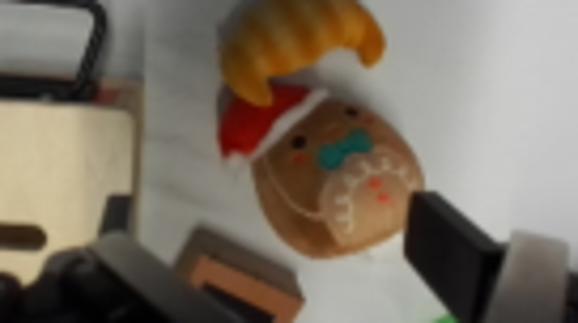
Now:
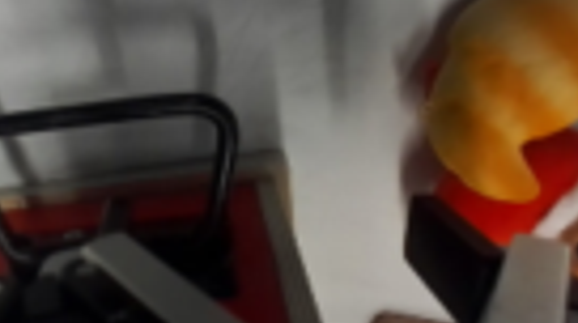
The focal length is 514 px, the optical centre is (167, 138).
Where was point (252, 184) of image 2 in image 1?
[118, 91]
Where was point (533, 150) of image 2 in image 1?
[278, 87]
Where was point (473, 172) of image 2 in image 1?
[238, 84]
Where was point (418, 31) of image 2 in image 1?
[229, 16]
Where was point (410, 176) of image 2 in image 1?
[222, 115]
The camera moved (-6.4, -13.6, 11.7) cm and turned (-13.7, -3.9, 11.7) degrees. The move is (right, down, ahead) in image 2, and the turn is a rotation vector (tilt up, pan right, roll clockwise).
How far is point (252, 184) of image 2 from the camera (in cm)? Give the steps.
In image 1: (118, 91)
Lens distortion: small
Without the rotation = (118, 91) rotated by (13.7, 3.9, -11.7) degrees = (130, -29)
Disparity in y = -29 - 184 = -213 px
Pixels from centre = -29 - 138 = -167 px
Depth = (focal length * move down - pixels from centre * move ahead) / disparity = (514 * (-13.6) - (-167) * 11.7) / (-213) = (-6990.4 - (-1953.9)) / (-213) = -5036.5 / (-213) = 23.6 cm
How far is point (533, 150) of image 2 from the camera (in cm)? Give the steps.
In image 1: (278, 87)
Lens distortion: small
Without the rotation = (278, 87) rotated by (13.7, 3.9, -11.7) degrees = (296, -71)
Disparity in x = 296 - 533 = -237 px
Pixels from centre = 296 - 167 = 129 px
Depth = (focal length * move right - pixels from centre * move ahead) / disparity = (514 * (-6.4) - 129 * 11.7) / (-237) = (-3289.6 - 1509.3) / (-237) = -4798.9 / (-237) = 20.2 cm
